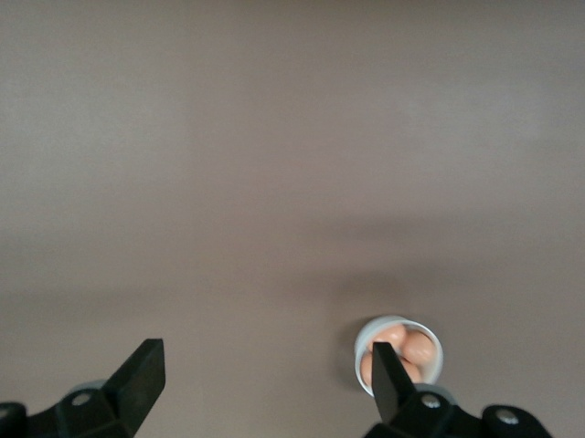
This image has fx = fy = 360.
Q1. What is the distance between the camera and point 126,85 in centimetres?
A1. 42.5 centimetres

Q2. Give me the range from the camera to point 45,160. I need it in centimetres.
A2. 42.7 centimetres

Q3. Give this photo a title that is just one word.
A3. Gripper

Q4. Point 532,298 — depth in centimetres?
A4. 53.5 centimetres

Q5. Estimate the camera's range to the round white bowl at 361,338. I need it in centimetres.
A5. 48.8 centimetres

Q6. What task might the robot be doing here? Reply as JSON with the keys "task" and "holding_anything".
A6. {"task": "possibly reaching for the bowl or what is in it", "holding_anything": false}

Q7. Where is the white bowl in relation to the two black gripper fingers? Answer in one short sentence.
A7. The white bowl is next to the right gripper finger, which partly covers it.

